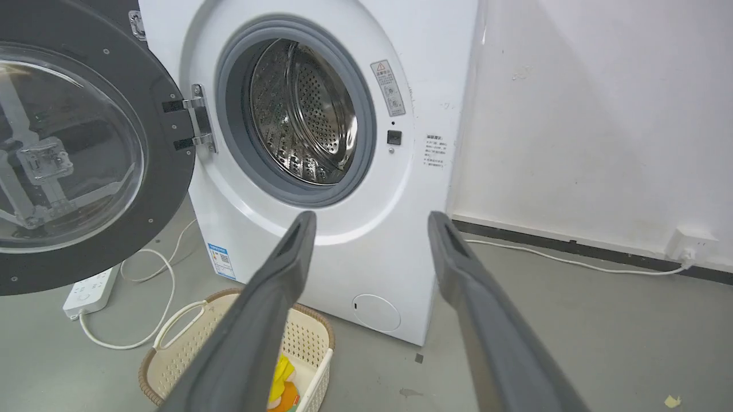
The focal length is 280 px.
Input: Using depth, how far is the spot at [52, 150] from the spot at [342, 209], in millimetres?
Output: 461mm
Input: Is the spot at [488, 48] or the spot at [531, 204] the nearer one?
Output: the spot at [488, 48]
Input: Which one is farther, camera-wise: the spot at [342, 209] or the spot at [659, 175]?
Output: the spot at [659, 175]
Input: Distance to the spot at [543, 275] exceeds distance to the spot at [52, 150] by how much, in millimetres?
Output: 447mm
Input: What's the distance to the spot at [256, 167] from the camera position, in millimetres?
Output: 607mm
